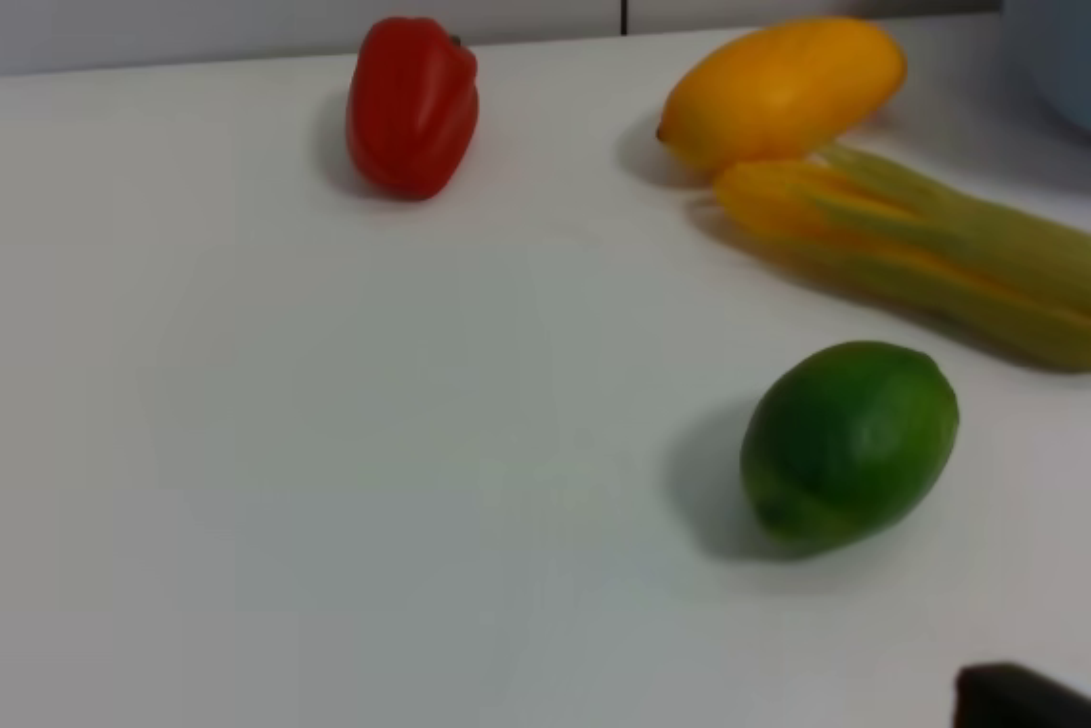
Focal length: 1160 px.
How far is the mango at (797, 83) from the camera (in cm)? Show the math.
Actual size ≈ 11.5 cm
Edges: (668, 148), (890, 37)
Size in pixels = √((890 − 668)² + (148 − 37)²) = 248 px
Distance = focal length × actual size ÷ size in pixels = 1160 × 11.5 ÷ 248 = 53.8 cm
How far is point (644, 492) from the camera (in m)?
0.45
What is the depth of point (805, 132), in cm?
52.3
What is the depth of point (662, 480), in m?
0.45
